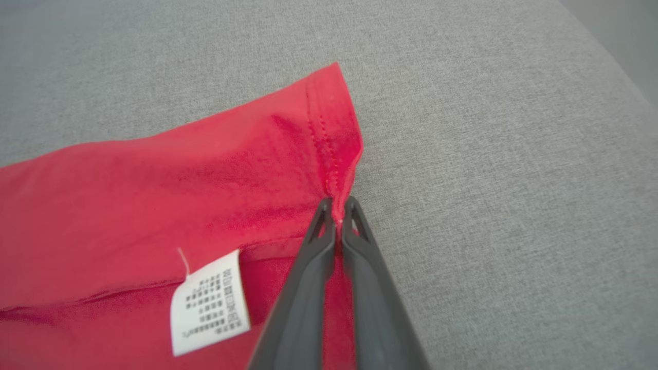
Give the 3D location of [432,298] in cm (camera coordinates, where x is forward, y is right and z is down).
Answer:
(12.8, 5.3, 5.8)

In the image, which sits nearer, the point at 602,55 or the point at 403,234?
the point at 403,234

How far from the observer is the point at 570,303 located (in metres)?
0.124

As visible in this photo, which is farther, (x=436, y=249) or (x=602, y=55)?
(x=602, y=55)

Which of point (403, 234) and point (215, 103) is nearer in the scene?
point (403, 234)

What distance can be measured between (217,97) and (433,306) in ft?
0.601

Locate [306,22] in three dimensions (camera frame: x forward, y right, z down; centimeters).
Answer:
(20.3, -1.7, -13.0)

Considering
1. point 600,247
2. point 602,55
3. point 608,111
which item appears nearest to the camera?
point 600,247

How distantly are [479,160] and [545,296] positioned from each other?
0.261 ft

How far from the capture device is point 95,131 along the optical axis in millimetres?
167

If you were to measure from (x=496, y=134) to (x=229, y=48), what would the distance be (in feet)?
0.655

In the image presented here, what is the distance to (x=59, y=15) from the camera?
0.233 meters

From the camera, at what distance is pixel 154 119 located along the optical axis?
168 millimetres

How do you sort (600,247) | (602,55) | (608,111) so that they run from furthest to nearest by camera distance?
1. (602,55)
2. (608,111)
3. (600,247)

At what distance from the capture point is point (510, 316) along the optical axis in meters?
0.123

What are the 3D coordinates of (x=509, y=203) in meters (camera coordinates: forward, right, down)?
(0.143, 0.104, 0.011)

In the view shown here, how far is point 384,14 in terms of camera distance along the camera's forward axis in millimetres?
205

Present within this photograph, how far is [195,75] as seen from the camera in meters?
0.182

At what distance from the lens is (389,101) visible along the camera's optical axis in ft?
0.554

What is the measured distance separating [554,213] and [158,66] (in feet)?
0.926

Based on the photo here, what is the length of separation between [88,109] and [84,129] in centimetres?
1.8

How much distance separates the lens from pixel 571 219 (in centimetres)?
13.9

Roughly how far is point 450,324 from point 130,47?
0.968ft
